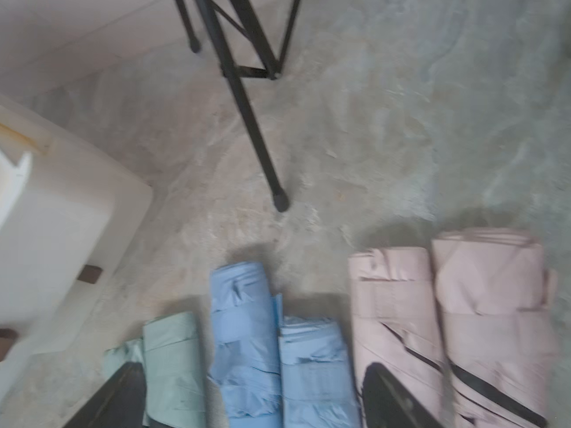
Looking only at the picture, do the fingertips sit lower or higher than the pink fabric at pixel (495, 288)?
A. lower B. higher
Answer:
A.
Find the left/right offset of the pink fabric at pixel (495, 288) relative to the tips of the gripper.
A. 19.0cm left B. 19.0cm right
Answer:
B.
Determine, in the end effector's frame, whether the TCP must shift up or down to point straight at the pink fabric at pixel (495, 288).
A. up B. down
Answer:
B.
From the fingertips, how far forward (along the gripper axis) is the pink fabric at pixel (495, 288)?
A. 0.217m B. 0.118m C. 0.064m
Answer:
B.
